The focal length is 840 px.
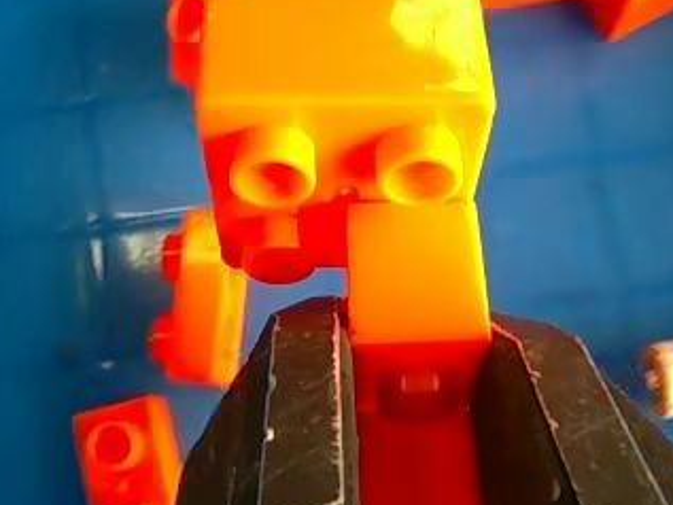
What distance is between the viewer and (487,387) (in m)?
0.10

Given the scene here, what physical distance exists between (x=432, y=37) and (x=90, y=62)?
0.321 ft

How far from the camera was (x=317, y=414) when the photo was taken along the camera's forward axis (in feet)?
0.26

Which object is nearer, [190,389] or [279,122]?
[279,122]

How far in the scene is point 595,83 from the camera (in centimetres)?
16.6

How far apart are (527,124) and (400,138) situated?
0.08m

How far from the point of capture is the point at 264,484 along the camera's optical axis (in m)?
0.07

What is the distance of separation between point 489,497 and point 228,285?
0.217 ft

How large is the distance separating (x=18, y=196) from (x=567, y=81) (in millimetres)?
109

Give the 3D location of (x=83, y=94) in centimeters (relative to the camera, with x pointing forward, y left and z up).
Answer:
(16.8, 5.0, 3.1)

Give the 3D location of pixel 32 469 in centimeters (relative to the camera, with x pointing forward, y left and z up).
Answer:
(15.1, 5.5, -4.0)

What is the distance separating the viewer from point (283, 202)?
0.10 meters

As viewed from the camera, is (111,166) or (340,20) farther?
(111,166)

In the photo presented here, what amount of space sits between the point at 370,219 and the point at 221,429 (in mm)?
34

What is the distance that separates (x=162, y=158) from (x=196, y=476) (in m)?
0.10

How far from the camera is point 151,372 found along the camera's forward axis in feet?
0.51

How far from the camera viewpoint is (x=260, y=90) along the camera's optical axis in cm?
9.0

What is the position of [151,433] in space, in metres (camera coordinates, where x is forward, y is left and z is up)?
(0.143, 0.032, -0.031)

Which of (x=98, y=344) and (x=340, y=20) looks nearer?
(x=340, y=20)

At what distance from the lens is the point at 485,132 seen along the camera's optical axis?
9.4cm

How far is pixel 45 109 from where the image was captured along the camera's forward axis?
167mm
